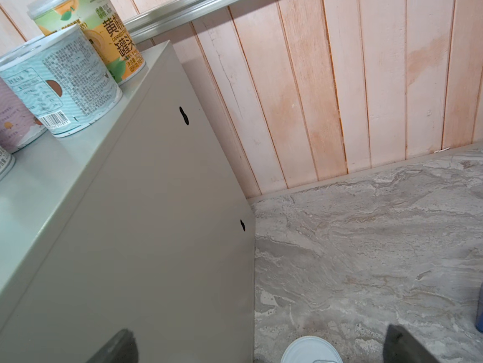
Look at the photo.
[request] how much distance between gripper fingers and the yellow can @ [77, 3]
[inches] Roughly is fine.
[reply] 12in
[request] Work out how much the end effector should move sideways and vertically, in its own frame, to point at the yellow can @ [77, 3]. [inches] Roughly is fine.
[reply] left: 6in; up: 4in
